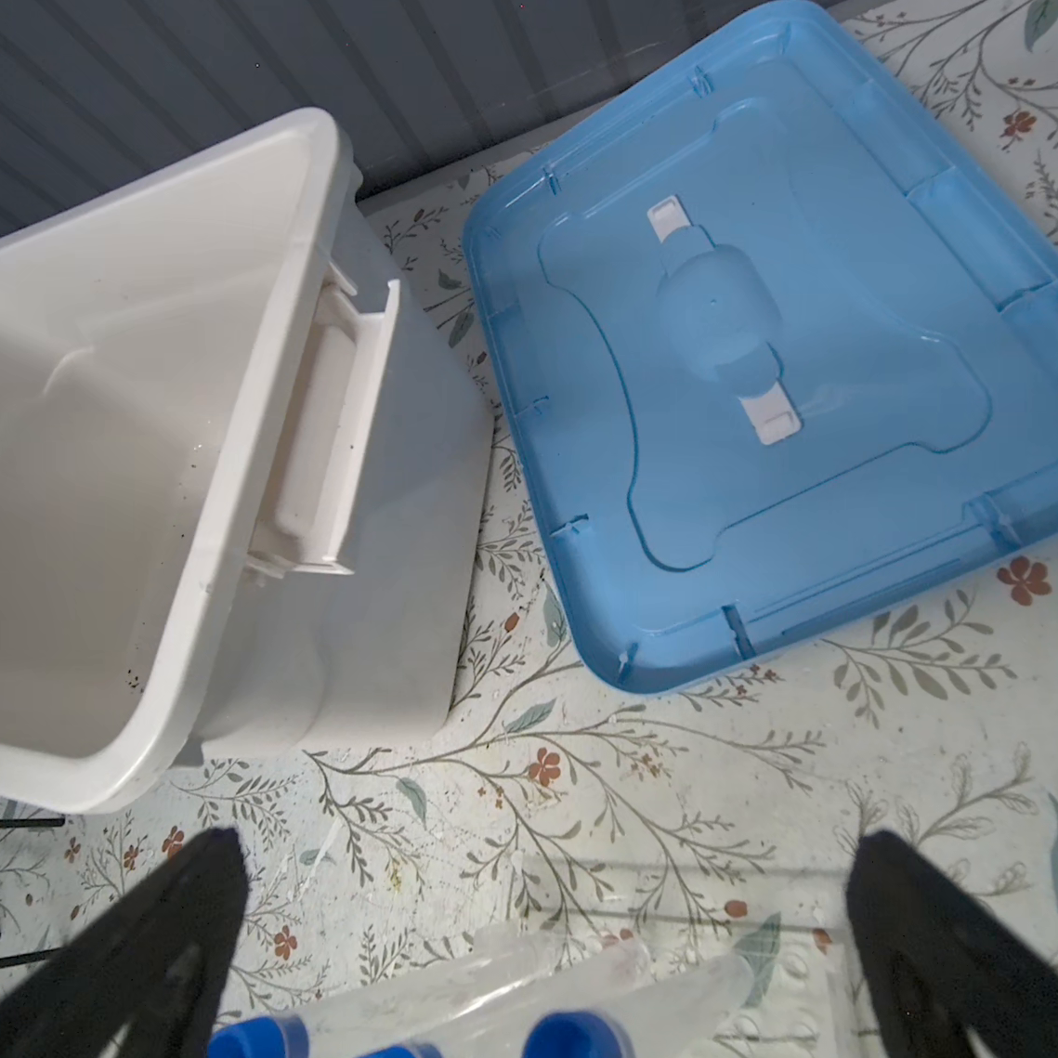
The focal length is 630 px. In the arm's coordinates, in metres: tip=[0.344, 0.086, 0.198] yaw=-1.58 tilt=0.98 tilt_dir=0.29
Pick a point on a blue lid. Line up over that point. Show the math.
Blue lid: pixel (825, 390)
Going straight down, the gripper lands at: (732, 843)
Gap right in the picture ~ 0.067 m
Gap up in the picture ~ 0.176 m
Picture right, in the arm's axes = (cos(yaw), sin(yaw)) = (cos(-1.58), sin(-1.58)) = (-0.009, -1.000)
Picture up, in the arm's axes = (-sin(yaw), cos(yaw)) = (1.000, -0.009)
Move = gap right * picture right + gap up * picture up = 0.067 * (-0.009, -1.000) + 0.176 * (1.000, -0.009) = (0.175, -0.069) m
Goal = tip + move = (0.344, 0.086) + (0.175, -0.069) = (0.519, 0.017) m
Distance to move = sqrt(0.175**2 + (-0.069)**2) = 0.188 m
Lined up already (within 0.02 m)? 0.188 >= 0.02, so no
